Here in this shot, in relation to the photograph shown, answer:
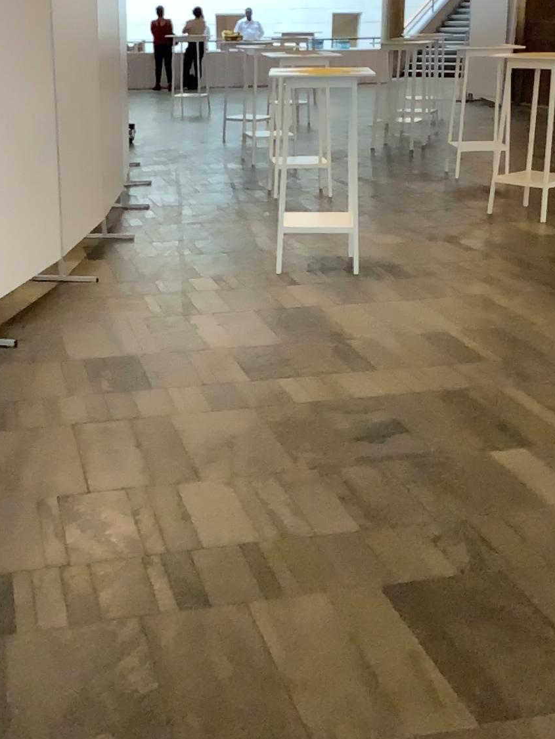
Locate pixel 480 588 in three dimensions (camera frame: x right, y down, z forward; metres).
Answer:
(0.55, 0.59, 2.91)

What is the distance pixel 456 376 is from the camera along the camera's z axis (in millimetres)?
4537

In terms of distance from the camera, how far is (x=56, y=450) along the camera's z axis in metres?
3.74

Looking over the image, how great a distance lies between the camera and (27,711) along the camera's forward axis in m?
2.38

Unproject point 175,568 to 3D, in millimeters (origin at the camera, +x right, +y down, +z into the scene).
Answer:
(-290, 561, 2986)

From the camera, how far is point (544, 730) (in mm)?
2367

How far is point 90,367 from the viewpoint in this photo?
15.1ft

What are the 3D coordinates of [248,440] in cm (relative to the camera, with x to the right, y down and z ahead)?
(-11, 26, 386)

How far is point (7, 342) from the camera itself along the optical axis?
4932 mm

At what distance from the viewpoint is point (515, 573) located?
2986 millimetres

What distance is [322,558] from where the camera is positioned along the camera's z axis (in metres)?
3.06

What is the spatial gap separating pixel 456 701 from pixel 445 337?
9.04 ft

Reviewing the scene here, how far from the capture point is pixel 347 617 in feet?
9.09
